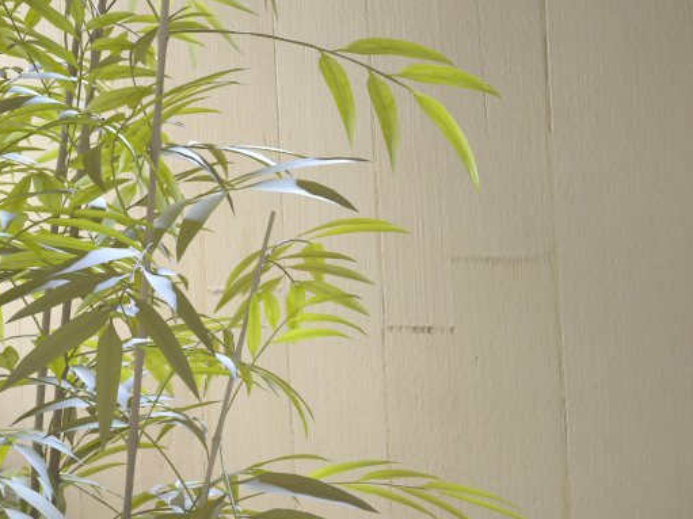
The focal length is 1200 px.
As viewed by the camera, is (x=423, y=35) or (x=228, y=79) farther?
(x=228, y=79)

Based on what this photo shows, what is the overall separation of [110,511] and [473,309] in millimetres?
848

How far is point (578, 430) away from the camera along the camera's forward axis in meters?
1.28

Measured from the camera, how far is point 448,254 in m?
1.40

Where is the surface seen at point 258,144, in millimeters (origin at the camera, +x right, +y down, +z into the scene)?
(-121, -159, 1646)

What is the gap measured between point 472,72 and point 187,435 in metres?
0.74

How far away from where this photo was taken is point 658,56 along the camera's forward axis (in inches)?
47.1

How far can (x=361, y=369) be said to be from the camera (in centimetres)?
151

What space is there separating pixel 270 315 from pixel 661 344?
0.42 metres

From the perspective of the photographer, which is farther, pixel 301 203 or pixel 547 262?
pixel 301 203

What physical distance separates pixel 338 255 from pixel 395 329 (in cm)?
33

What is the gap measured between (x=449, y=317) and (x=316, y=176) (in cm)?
28

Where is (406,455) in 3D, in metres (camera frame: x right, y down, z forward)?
(0.07, 0.24, 1.46)

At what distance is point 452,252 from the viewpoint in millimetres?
1399

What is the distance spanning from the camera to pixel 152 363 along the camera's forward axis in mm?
1288

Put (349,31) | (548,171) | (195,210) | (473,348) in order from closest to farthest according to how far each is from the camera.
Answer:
(195,210) < (548,171) < (473,348) < (349,31)

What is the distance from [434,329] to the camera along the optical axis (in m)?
1.42

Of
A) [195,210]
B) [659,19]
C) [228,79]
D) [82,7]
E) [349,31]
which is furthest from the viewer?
[228,79]

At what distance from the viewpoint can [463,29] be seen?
1.38m

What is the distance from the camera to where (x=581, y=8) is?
1260 millimetres

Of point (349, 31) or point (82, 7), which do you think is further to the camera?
point (349, 31)

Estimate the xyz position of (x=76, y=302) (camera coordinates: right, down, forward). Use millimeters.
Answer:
(-452, 72, 2001)

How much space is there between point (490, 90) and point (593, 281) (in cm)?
40
